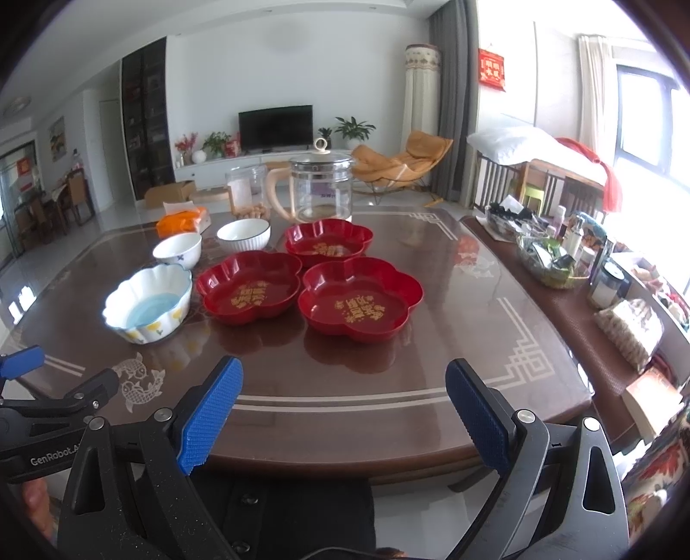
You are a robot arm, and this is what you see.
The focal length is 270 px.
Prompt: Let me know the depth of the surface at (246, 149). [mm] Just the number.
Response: 2681

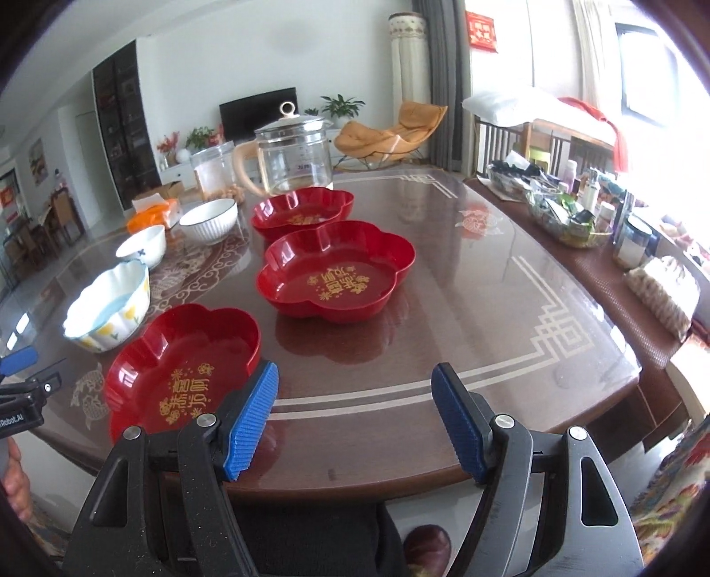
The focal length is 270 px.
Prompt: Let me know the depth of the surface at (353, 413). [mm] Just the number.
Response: 203

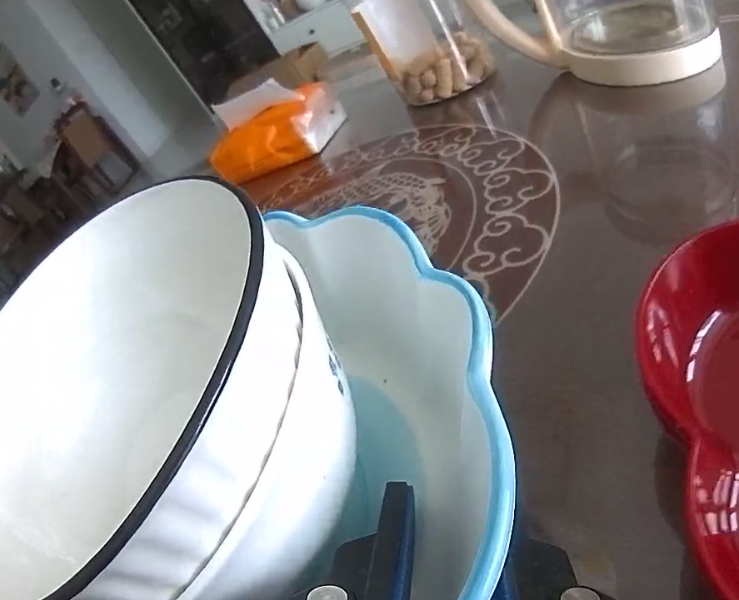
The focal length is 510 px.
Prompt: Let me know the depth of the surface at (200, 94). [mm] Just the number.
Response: 3439

